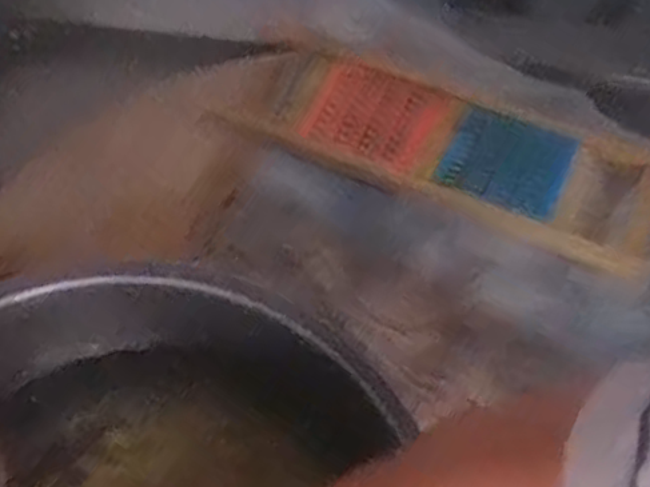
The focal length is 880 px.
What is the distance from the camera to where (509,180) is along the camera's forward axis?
631 mm

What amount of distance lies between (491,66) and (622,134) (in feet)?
0.363

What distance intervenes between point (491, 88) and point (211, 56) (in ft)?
0.750

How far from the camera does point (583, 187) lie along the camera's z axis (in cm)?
63.7

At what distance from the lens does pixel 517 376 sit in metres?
0.582

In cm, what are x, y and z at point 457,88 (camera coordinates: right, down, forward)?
(9.9, -11.5, 65.8)

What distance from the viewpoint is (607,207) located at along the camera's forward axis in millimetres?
635

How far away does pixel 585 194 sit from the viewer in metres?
0.636

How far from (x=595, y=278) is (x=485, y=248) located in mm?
80

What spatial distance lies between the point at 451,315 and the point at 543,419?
0.303 ft

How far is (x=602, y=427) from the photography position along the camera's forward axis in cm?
32.0

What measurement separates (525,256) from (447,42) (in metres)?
0.181

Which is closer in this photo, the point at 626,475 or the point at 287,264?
the point at 626,475

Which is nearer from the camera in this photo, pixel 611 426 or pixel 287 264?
pixel 611 426

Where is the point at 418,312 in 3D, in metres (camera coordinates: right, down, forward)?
(0.065, 0.048, 0.602)

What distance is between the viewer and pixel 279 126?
25.78 inches

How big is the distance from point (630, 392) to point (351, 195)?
34.9 cm

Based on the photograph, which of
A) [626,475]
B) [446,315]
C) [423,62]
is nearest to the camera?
[626,475]

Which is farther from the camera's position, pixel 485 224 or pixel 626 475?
pixel 485 224

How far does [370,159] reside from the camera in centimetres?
65.0

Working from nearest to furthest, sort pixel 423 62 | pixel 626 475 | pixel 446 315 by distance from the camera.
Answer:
pixel 626 475, pixel 446 315, pixel 423 62

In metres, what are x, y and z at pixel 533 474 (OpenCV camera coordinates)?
(0.088, 0.097, 0.365)

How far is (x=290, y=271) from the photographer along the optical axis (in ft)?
2.016
